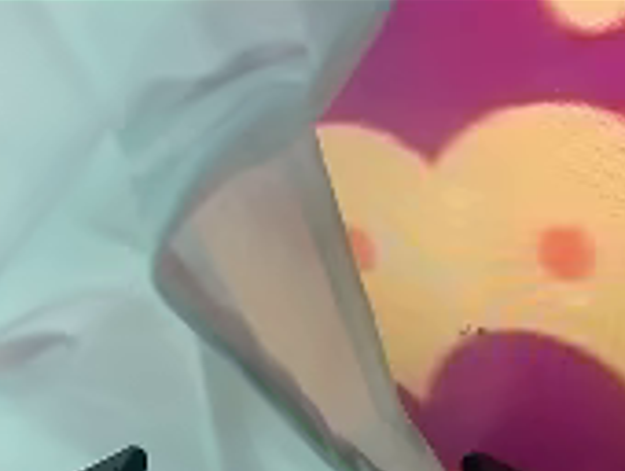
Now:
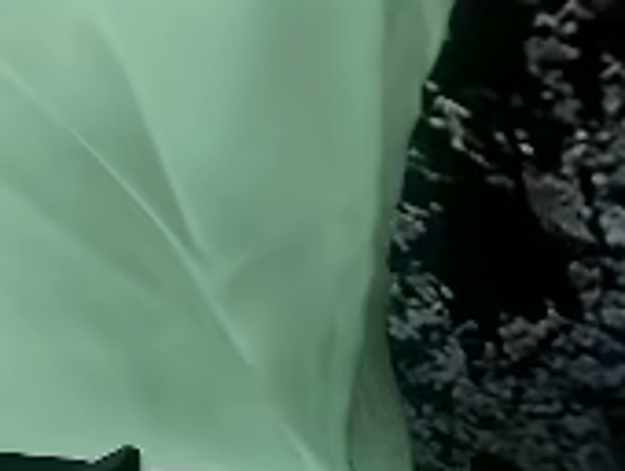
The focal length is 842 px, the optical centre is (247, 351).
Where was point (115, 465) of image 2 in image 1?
on the gripper
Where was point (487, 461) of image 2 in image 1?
on the gripper
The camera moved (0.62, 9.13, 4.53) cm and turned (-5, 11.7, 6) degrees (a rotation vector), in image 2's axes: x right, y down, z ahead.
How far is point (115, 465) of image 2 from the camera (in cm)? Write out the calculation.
Same point in image 1: it moves with the camera, so can't triangulate
Estimated depth ≈ 15.4 cm
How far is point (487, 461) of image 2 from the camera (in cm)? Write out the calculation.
Same point in image 1: it moves with the camera, so can't triangulate
Estimated depth ≈ 16.1 cm
